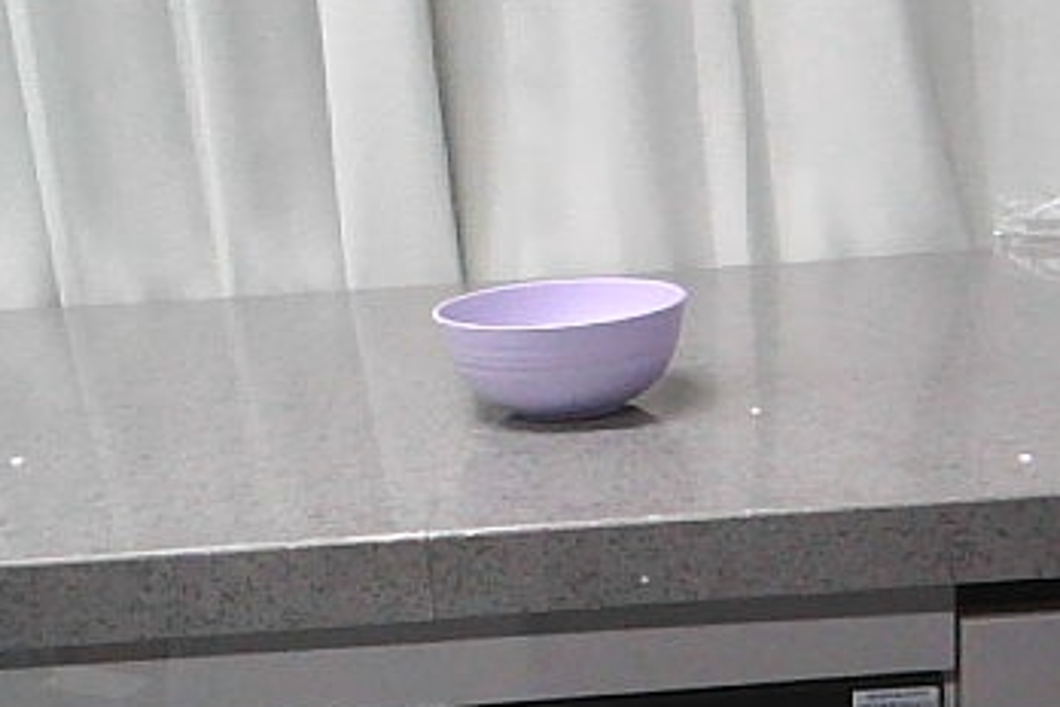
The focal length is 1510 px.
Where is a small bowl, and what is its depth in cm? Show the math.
Position in the image: (552, 348)
Edge pixels: (451, 357), (673, 342)
Apparent size = sqrt((673 - 451)^2 + (357 - 342)^2) = 223 px
Actual size: about 11.3 cm
Depth = focal length * actual size / apparent size = 1510 * 11.3 / 223 = 76.5 cm
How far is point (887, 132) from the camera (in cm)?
120.6
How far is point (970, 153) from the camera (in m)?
1.227
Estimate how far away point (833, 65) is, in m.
1.194
